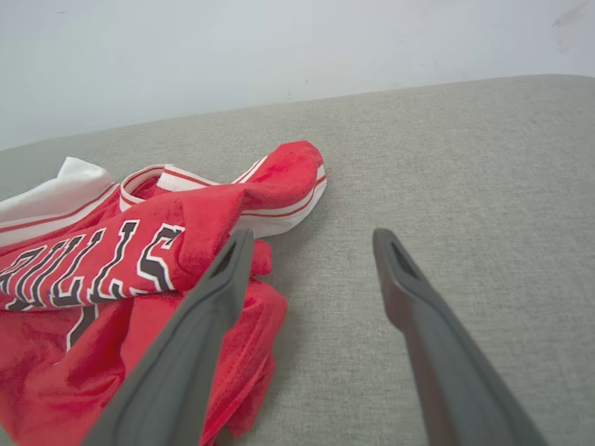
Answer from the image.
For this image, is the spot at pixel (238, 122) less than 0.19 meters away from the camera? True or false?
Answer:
false
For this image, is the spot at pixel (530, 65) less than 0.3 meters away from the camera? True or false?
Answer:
false
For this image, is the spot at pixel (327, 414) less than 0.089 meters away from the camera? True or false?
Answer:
false
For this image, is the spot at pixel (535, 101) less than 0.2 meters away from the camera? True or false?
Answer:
false
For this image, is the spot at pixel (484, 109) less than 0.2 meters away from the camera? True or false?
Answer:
false
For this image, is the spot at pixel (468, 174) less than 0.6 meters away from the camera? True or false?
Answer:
true
